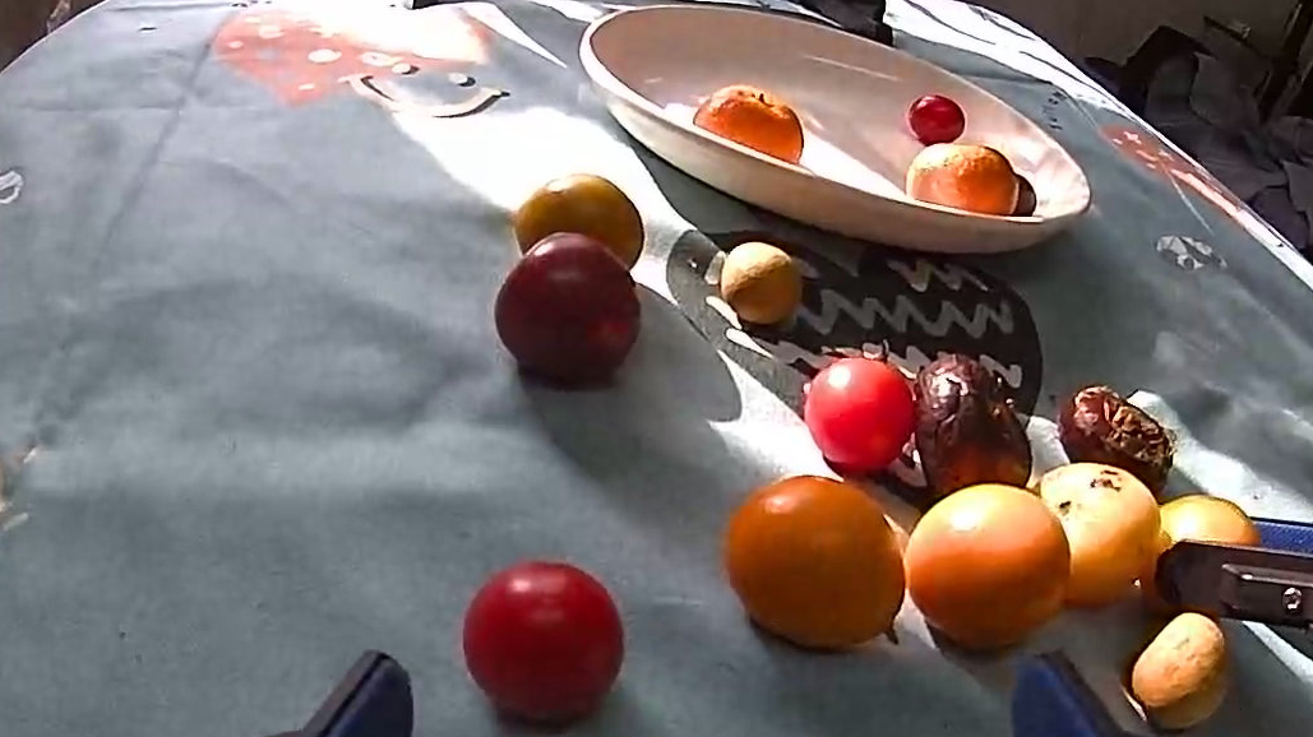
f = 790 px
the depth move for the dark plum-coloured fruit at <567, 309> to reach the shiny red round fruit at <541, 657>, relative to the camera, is closer
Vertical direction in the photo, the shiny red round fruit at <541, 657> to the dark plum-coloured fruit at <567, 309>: up.
